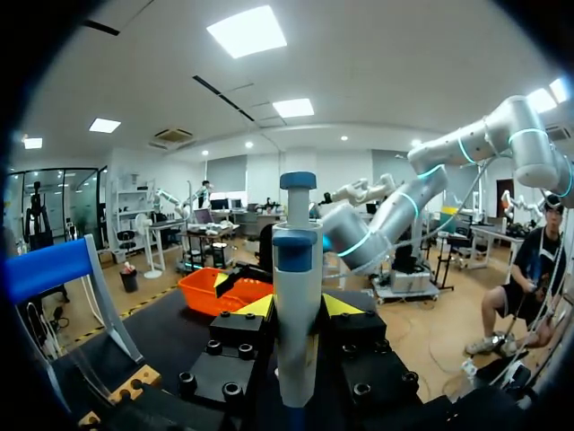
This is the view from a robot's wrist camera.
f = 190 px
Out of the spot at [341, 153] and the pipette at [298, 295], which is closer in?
pipette at [298, 295]
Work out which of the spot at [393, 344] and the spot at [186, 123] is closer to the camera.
spot at [393, 344]
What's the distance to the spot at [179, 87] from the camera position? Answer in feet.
5.3
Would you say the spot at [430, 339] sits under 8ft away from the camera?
Yes.
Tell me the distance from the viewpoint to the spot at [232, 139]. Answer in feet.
12.7
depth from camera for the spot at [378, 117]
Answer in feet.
9.4
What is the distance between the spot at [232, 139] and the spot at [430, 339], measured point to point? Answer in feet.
15.7
